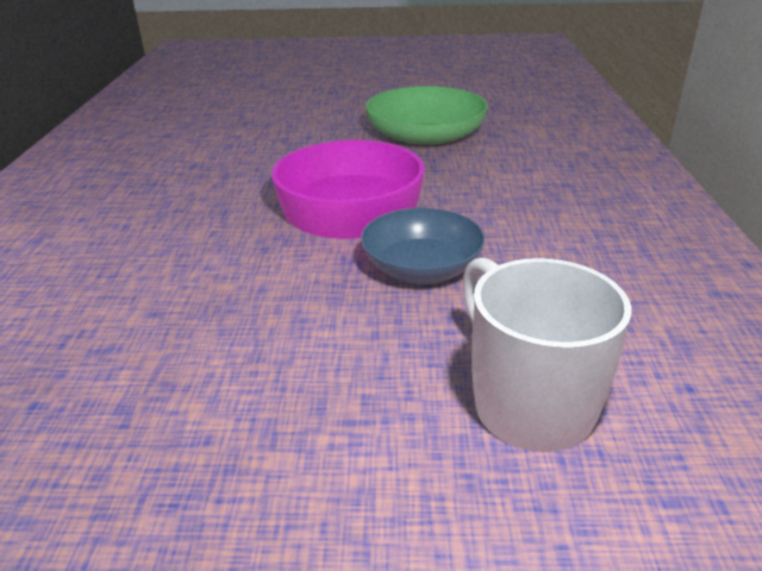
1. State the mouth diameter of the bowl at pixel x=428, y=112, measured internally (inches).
approximately 5.3 inches
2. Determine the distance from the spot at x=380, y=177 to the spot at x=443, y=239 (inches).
approximately 5.6 inches
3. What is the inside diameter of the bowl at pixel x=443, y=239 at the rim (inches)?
approximately 3.7 inches
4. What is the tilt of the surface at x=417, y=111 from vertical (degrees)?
approximately 56°
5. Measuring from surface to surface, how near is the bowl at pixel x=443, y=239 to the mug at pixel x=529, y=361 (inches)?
approximately 1.7 inches
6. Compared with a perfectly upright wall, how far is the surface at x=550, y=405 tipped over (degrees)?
approximately 3°
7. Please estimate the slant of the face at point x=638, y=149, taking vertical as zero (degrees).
approximately 90°
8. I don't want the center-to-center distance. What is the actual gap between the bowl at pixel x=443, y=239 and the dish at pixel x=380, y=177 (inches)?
approximately 0.4 inches
